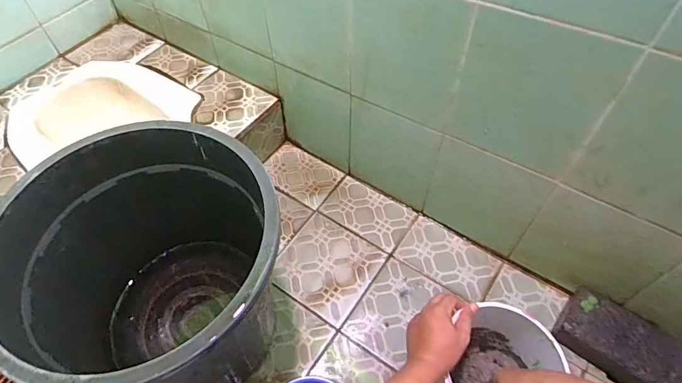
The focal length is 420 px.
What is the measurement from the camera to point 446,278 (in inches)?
35.71

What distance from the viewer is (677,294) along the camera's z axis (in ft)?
2.482

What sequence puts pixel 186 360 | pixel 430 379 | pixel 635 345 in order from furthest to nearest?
pixel 635 345, pixel 430 379, pixel 186 360

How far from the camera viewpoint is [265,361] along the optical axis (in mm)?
787

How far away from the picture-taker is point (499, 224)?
0.882m

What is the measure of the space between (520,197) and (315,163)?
1.607 feet

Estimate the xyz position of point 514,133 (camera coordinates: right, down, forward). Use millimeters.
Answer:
(278, -94, 699)

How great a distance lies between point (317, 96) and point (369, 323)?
1.611ft

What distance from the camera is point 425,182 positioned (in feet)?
3.002

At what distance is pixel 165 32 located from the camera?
1113 mm

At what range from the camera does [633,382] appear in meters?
0.787

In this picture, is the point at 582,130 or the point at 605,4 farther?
the point at 582,130

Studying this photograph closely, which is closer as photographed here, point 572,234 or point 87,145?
point 87,145

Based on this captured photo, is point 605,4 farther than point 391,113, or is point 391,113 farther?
point 391,113

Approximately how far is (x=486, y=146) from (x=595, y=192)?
17.8 cm

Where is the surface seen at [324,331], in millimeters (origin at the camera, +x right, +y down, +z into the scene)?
(-36, 279, 829)

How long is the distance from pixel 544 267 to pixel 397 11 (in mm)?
597

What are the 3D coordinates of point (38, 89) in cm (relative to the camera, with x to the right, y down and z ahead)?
(-77.9, -26.3, 102.3)

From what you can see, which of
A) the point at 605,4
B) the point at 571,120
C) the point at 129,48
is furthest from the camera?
the point at 129,48

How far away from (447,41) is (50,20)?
103.8 cm

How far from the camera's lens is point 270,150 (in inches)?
41.92

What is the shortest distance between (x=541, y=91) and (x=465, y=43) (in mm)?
128

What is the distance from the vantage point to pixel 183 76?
1.053 m
